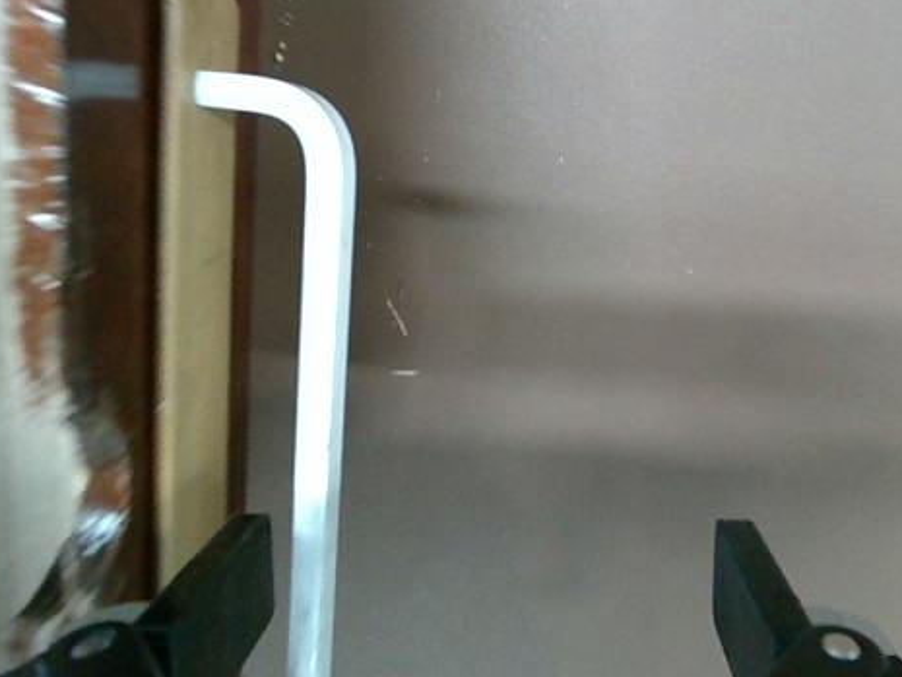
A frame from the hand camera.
| distance from fingertips to the white U-shaped handle | 3.8 inches. |
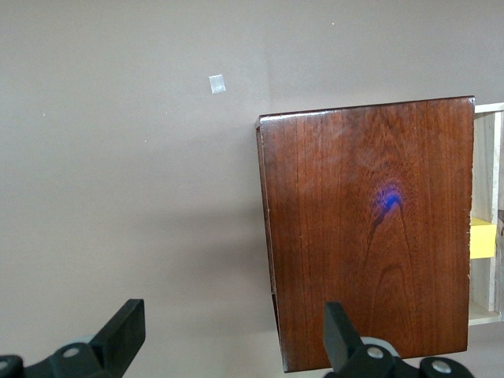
| distance from fingertips to the yellow block | 16.7 inches. |
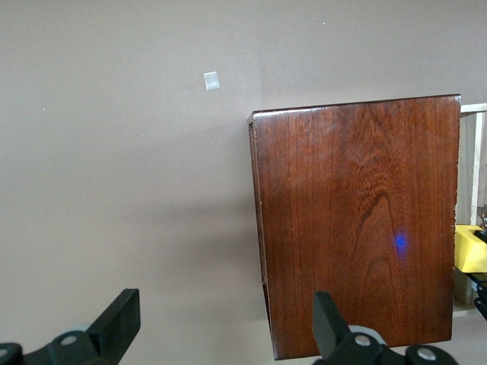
| distance from fingertips to the yellow block | 15.0 inches. |
